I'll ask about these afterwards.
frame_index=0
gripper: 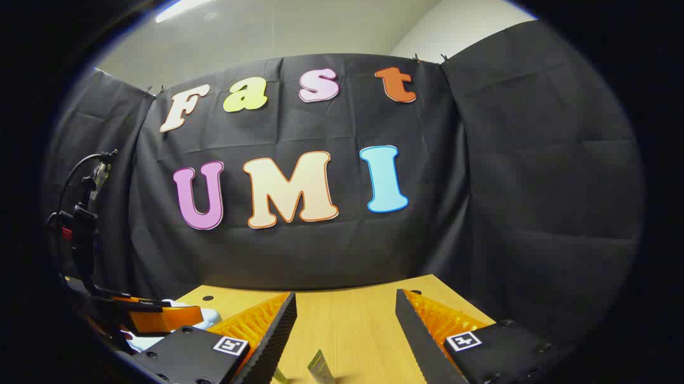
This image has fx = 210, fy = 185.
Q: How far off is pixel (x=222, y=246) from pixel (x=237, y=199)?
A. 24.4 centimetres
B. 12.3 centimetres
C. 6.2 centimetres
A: A
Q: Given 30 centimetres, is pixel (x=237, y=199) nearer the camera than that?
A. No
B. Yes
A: A
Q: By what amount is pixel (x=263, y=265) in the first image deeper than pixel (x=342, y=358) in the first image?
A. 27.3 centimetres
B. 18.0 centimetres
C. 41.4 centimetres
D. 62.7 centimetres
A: C
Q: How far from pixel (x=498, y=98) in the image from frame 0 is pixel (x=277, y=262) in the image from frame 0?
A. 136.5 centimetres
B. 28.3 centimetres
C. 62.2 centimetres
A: A
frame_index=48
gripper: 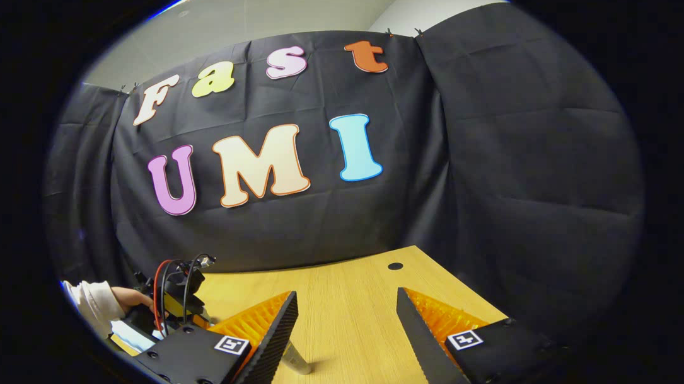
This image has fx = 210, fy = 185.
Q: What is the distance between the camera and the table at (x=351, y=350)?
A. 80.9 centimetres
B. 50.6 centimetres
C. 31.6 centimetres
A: C
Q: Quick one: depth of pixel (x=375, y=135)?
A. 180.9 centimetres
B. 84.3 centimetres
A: B
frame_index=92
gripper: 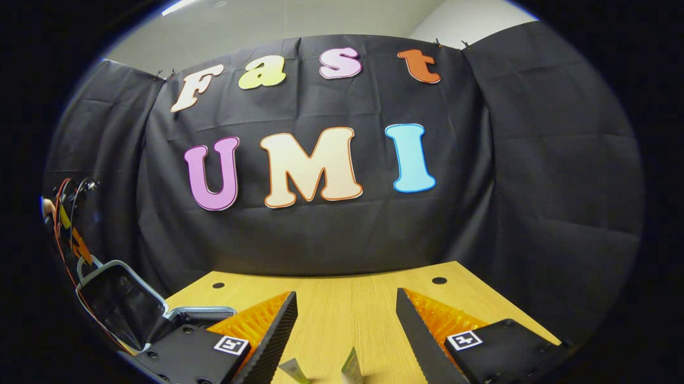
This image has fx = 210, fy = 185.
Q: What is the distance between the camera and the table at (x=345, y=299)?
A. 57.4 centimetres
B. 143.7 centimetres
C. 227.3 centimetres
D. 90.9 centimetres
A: A
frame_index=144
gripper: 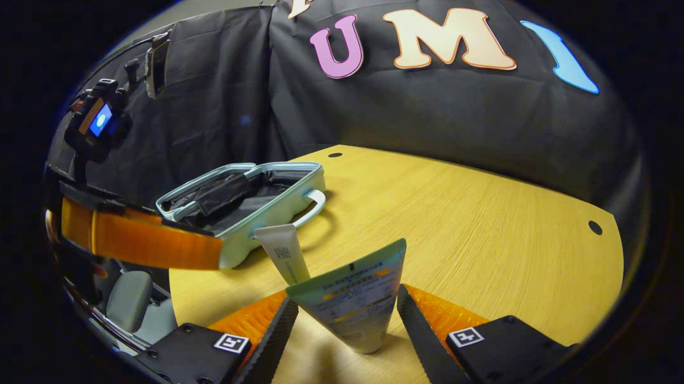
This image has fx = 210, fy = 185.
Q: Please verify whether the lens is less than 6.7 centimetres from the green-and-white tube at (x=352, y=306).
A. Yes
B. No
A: B
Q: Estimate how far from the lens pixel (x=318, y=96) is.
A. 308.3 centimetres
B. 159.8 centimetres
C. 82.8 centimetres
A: C
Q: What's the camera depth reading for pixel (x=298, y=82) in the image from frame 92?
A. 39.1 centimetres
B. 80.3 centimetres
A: B
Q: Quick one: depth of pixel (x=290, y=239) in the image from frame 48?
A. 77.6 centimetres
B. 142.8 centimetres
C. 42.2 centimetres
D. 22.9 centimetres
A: A
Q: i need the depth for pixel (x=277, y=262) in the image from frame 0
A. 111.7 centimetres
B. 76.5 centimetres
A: B
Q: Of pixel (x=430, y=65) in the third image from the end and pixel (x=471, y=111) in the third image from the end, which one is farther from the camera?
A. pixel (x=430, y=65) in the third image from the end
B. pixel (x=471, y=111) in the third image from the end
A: A
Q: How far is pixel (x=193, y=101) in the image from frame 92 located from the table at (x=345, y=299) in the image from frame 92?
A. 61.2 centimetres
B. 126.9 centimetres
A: B
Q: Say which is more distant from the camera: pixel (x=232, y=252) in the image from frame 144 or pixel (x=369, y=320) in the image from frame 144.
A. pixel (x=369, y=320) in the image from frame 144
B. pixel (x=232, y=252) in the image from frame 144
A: B
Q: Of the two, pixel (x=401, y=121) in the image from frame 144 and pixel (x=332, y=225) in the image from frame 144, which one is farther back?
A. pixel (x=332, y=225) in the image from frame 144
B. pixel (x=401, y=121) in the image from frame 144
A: B
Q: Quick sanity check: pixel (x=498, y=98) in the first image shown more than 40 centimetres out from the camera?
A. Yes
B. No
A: A
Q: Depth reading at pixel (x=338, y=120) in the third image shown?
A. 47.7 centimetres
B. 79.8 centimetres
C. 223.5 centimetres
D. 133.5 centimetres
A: B
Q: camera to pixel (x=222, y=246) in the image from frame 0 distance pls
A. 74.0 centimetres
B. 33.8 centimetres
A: A
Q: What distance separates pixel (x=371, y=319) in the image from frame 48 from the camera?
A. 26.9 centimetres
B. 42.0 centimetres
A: B
